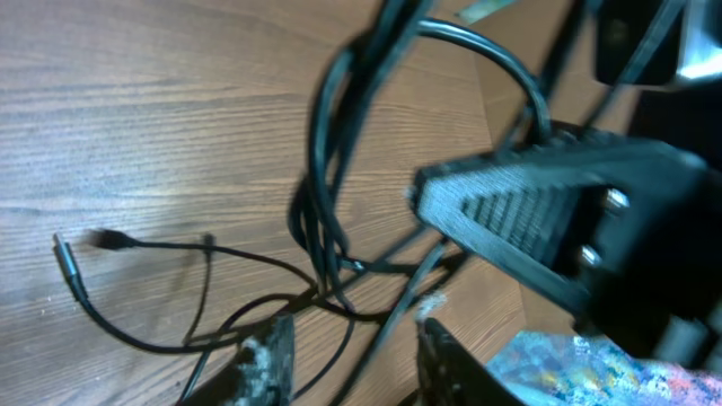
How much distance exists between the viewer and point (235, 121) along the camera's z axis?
443 mm

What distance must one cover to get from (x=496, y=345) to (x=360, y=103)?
2.767 feet

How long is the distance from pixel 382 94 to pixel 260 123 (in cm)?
26.6

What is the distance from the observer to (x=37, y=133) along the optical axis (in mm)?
311

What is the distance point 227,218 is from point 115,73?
0.181 meters

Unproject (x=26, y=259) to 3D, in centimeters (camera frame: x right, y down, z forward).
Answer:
(-27.2, 4.6, 29.5)

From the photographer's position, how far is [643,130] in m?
0.148

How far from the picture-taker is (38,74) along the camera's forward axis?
1.041 ft

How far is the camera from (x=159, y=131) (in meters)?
0.381

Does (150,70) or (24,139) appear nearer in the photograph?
(24,139)

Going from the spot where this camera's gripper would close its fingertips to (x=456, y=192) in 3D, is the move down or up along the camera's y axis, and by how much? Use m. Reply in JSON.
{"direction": "up", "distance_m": 0.037}

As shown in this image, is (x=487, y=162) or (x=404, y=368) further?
(x=404, y=368)

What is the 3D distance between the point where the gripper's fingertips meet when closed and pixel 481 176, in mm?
64

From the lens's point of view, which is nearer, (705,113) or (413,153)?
(705,113)

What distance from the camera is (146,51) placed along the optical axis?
38.2 cm

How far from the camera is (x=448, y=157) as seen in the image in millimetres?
778

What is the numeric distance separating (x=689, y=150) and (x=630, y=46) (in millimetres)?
44

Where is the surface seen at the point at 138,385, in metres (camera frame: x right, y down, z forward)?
(-0.207, 0.168, 0.336)

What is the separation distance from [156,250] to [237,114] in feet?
0.606

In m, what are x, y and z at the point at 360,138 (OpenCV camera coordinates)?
(-0.003, -0.105, 0.594)

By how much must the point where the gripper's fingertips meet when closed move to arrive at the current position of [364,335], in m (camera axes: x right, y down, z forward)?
(0.005, 0.161, 0.446)

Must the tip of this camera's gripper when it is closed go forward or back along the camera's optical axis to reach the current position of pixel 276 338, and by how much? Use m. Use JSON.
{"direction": "back", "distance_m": 0.019}

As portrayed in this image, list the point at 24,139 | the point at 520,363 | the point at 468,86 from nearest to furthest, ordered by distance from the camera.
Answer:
the point at 24,139, the point at 468,86, the point at 520,363

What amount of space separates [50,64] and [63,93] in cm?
2.6

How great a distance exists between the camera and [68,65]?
1.091ft

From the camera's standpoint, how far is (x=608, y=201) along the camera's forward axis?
121 millimetres

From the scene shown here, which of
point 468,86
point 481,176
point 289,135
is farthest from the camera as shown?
point 468,86
